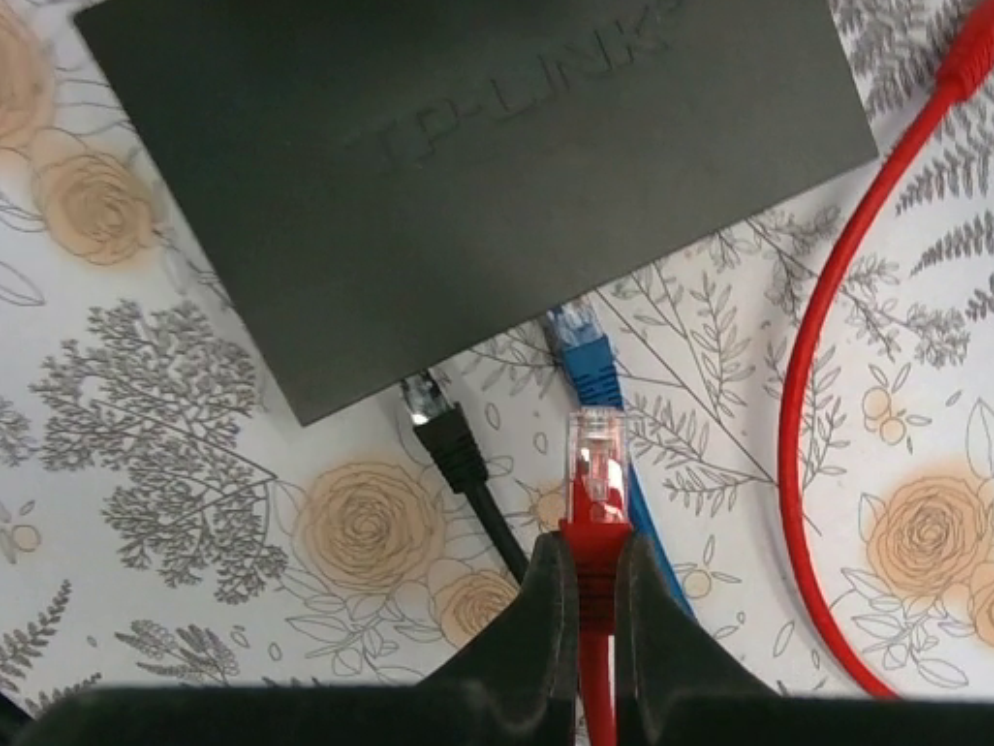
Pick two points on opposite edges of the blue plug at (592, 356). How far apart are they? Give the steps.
Physical size ≈ 1.3 cm
Endpoints: (564, 369), (610, 349)
Size in the image = √((610 - 564)² + (369 - 349)²) = 50 px
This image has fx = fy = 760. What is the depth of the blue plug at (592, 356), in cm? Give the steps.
Distance from the camera = focal length · physical size / size in the image = 760 · 1.3 / 50 = 19.8 cm
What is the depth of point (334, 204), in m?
0.174
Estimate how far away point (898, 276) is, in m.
0.223
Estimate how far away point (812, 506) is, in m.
0.233
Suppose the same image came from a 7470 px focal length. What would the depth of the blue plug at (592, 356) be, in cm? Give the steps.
Distance from the camera = focal length · physical size / size in the image = 7470 · 1.3 / 50 = 194.2 cm
